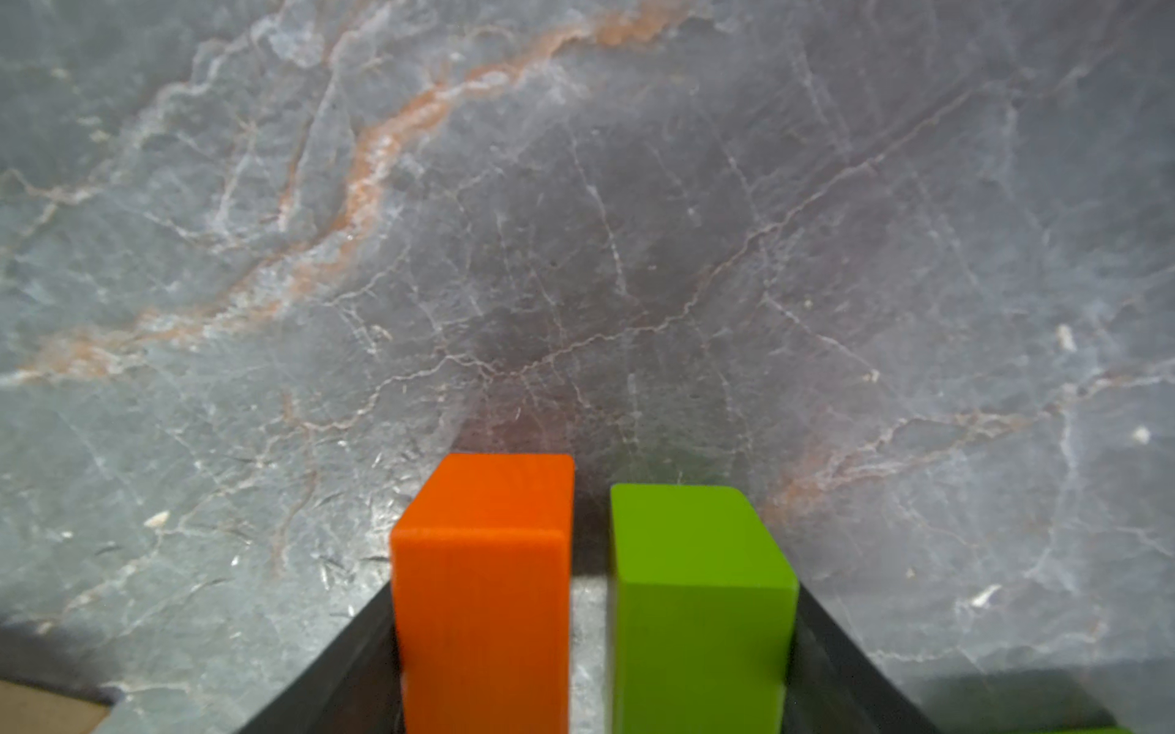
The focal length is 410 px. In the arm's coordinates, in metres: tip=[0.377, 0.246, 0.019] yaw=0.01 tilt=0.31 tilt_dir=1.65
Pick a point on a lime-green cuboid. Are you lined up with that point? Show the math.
Lime-green cuboid: at (707, 585)
Going straight down, the gripper lands at: (600, 594)
Error right in the picture ≈ 0.016 m
Error up in the picture ≈ 0.022 m
Picture right, in the arm's axes = (cos(yaw), sin(yaw)) = (cos(0.01), sin(0.01)) = (1.000, 0.010)
Picture up, in the arm's axes = (-sin(yaw), cos(yaw)) = (-0.010, 1.000)
Move = error right × picture right + error up × picture up = 0.016 × (1.000, 0.010) + 0.022 × (-0.010, 1.000) = (0.016, 0.022) m
Goal = tip + move = (0.377, 0.246) + (0.016, 0.022) = (0.393, 0.268) m
Distance to move = √(0.016² + 0.022²) = 0.027 m
Lined up (within 0.02 m)? 0.027 ≥ 0.02, so no
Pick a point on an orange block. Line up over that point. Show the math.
Orange block: at (483, 528)
Going straight down, the gripper lands at: (600, 594)
Error right in the picture ≈ -0.020 m
Error up in the picture ≈ 0.029 m
Picture right, in the arm's axes = (cos(yaw), sin(yaw)) = (cos(0.01), sin(0.01)) = (1.000, 0.010)
Picture up, in the arm's axes = (-sin(yaw), cos(yaw)) = (-0.010, 1.000)
Move = error right × picture right + error up × picture up = -0.020 × (1.000, 0.010) + 0.029 × (-0.010, 1.000) = (-0.020, 0.029) m
Goal = tip + move = (0.377, 0.246) + (-0.020, 0.029) = (0.357, 0.275) m
Distance to move = √((-0.020)² + 0.029²) = 0.035 m
Lined up before moving (within 0.02 m)? 0.035 ≥ 0.02, so no
